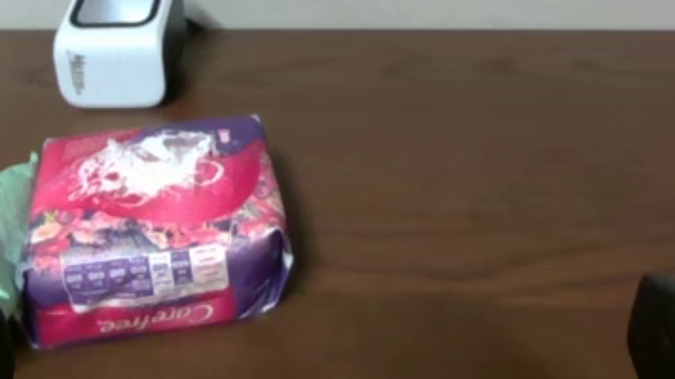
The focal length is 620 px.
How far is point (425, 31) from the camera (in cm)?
59.6
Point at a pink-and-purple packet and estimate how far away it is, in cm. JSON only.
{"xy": [156, 247], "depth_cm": 28.1}
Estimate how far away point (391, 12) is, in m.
0.592
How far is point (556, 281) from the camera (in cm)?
31.9
